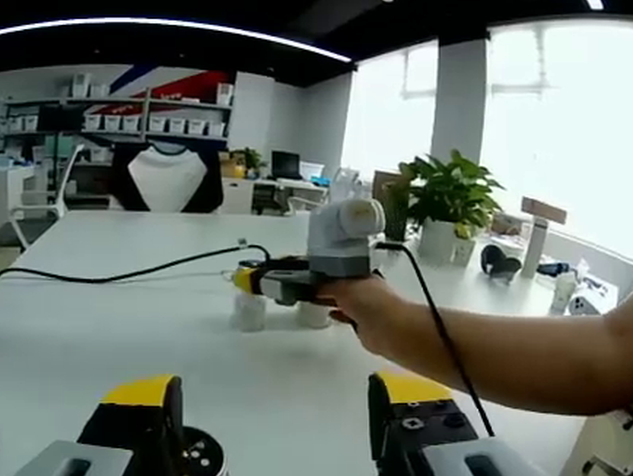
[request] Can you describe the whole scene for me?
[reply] A bare arm reaches in from the right over a large white table, holding a grey and white handheld device with a yellow tip and a black cable. Two black and yellow gripper jaws stick up at the bottom of the view. Behind the table are a chair draped with black and white fabric, shelves of white bins, a leafy green plant and bright windows.
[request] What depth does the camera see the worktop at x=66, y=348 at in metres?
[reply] 0.252m
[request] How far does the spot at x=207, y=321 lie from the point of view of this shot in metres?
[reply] 0.400m
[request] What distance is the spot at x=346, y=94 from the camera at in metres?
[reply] 4.329m
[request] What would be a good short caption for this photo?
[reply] Hand holding a cabled device over a white table
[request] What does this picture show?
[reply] It shows a person's hand holding a cabled grey and white device over a white table in a bright office or workshop, seen from above a pair of gripper jaws.
